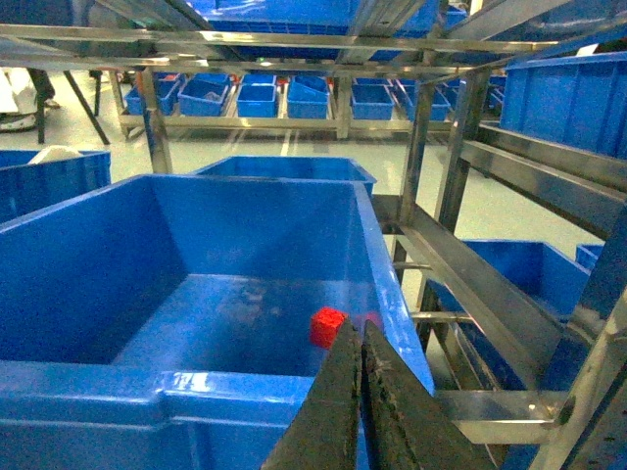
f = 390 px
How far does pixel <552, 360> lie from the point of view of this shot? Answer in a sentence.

It's about 17.3 in away.

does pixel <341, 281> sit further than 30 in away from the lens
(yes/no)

no

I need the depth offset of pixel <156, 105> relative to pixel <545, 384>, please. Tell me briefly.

Looks like 19.1 in.

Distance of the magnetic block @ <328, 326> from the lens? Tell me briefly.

About 18.7 in.

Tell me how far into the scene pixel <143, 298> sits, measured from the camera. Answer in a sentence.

It's 23.2 in away.

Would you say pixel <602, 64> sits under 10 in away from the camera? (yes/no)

no

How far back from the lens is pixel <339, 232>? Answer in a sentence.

The depth is 24.6 in.

